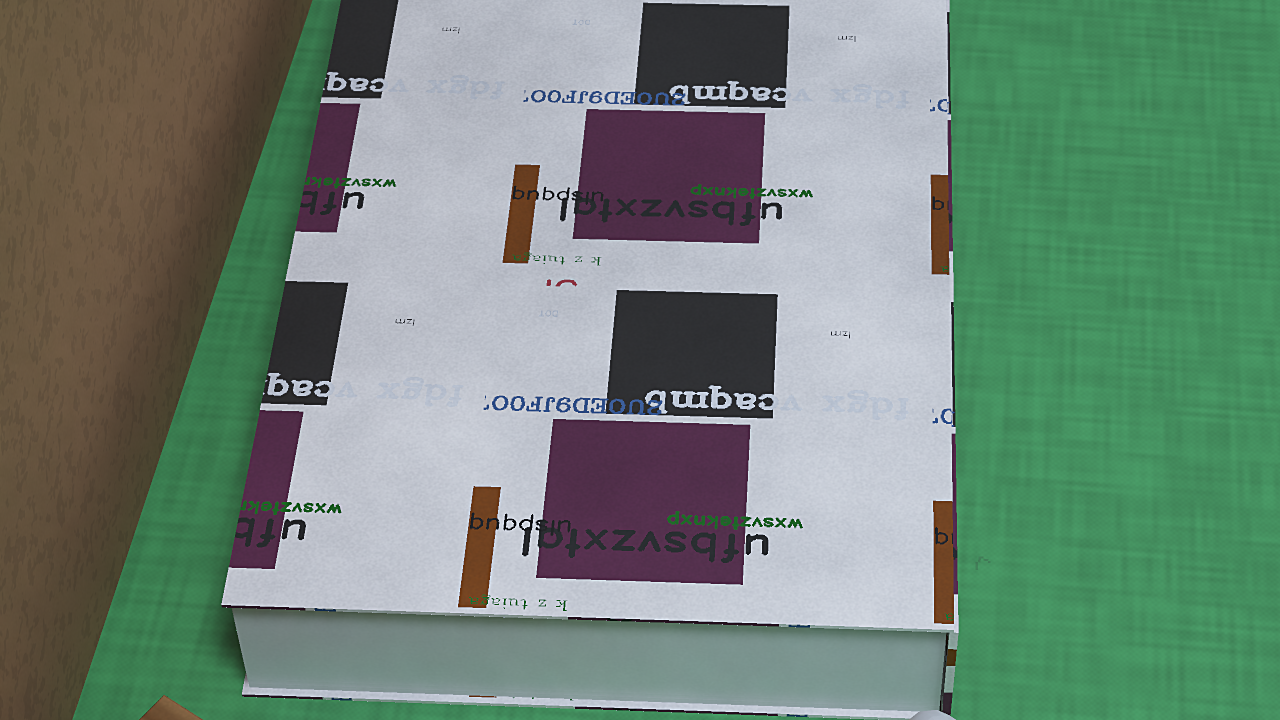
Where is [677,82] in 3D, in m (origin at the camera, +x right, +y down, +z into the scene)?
(0.010, -0.073, 0.748)

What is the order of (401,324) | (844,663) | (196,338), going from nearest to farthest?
(844,663)
(401,324)
(196,338)

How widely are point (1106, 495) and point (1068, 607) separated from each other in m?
0.036

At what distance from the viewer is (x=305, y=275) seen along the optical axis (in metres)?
0.705

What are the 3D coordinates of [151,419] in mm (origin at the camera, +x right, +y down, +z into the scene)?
(-121, 15, 704)

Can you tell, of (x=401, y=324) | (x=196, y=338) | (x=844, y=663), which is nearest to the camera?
(x=844, y=663)

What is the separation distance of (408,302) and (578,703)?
110 millimetres

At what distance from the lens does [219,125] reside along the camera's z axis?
0.741 m

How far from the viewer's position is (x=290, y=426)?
0.673 metres

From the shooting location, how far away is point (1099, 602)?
67.7cm

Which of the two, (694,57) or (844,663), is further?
(694,57)

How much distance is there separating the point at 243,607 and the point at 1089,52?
30.7 centimetres

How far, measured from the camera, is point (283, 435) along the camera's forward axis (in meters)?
0.671

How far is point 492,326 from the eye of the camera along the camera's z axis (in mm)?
692

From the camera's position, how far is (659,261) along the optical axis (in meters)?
0.705

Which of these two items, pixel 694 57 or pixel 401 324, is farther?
pixel 694 57

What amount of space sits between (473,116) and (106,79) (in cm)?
12.4

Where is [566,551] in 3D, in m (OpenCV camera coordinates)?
(-0.017, 0.043, 0.646)

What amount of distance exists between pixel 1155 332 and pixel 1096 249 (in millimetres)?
32

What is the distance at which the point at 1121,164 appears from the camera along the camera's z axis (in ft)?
2.540

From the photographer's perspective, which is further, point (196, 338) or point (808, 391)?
point (196, 338)

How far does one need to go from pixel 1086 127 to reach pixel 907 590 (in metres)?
0.198

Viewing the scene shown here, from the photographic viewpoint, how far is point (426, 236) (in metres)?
0.713
